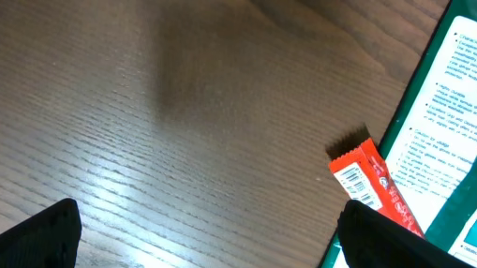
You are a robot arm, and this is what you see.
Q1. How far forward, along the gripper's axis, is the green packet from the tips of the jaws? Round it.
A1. 4 in.

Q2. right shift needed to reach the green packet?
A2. Yep.

